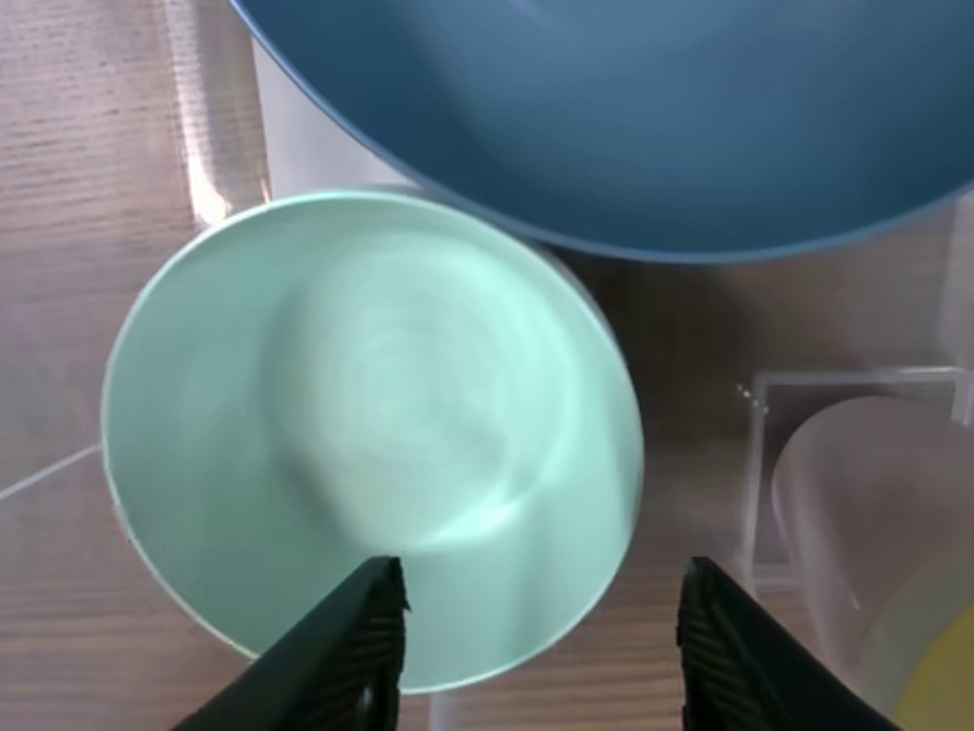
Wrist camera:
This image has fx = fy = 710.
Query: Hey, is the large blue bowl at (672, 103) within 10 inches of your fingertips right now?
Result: Yes.
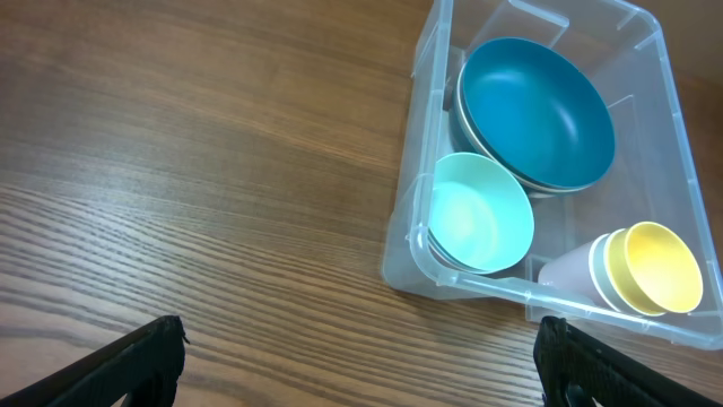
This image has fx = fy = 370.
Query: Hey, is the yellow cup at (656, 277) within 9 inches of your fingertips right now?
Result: No.
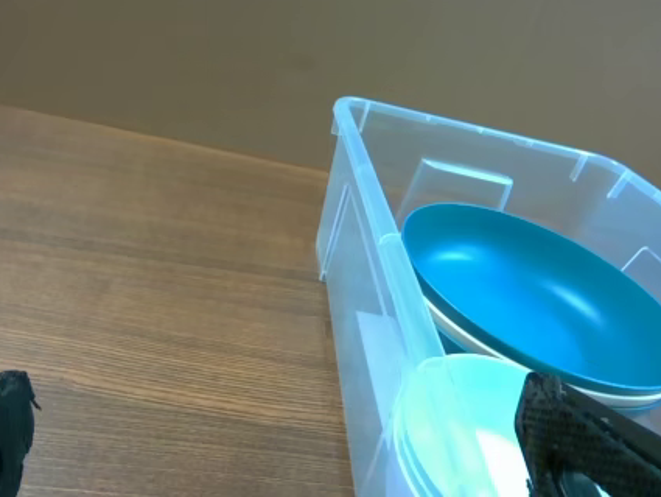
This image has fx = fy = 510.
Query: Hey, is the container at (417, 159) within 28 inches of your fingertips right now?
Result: Yes.
